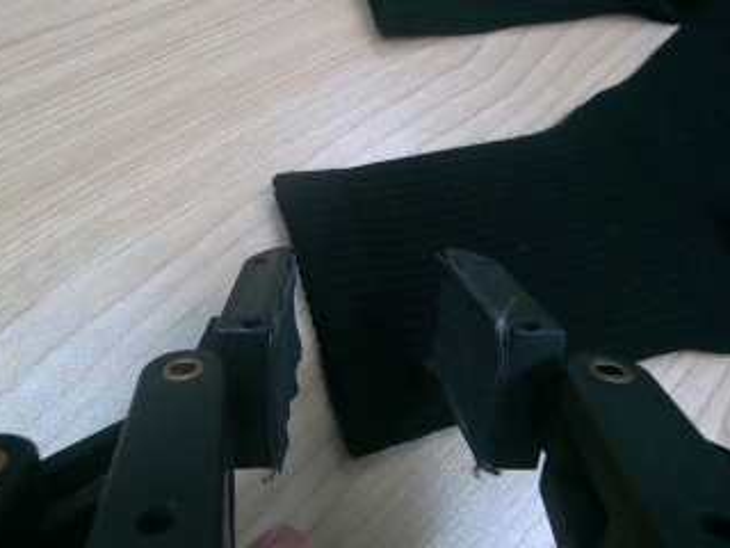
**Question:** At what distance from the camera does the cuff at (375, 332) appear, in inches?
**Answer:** The cuff at (375, 332) is at a depth of 4.8 in.

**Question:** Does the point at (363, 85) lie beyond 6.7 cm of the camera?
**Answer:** Yes.

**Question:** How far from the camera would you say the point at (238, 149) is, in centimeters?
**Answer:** The point at (238, 149) is at a depth of 14.5 cm.

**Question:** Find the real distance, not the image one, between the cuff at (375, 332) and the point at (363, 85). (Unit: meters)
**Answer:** distance from the cuff at (375, 332) to the point at (363, 85) is roughly 0.086 m

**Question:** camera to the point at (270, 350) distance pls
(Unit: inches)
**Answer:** The range from the camera to the point at (270, 350) is 2.9 in.

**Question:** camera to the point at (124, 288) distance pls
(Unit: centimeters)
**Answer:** The distance between the lens and the point at (124, 288) is 12.2 cm.

